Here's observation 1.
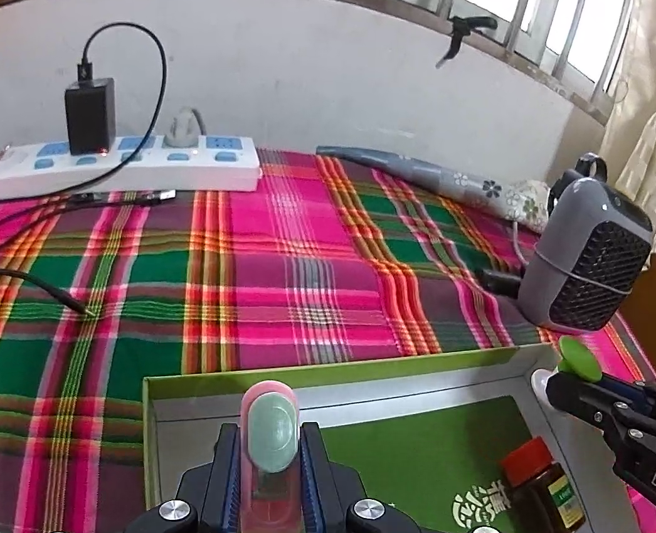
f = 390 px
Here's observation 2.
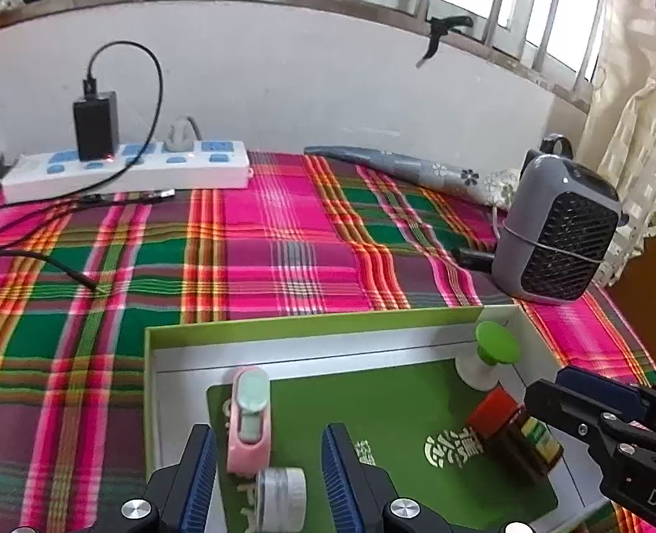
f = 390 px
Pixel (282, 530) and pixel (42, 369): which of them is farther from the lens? Pixel (42, 369)
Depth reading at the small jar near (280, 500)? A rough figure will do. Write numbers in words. Five inches
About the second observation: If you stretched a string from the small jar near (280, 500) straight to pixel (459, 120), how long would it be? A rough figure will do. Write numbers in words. Twenty-seven inches
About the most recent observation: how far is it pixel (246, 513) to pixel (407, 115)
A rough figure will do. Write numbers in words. Twenty-four inches
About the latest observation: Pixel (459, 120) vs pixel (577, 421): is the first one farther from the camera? Yep
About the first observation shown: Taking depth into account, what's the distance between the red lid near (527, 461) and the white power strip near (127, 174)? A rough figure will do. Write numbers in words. Fourteen inches
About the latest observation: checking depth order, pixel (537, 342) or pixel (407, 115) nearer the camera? Pixel (537, 342)
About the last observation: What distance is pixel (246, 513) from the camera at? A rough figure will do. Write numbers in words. Five inches
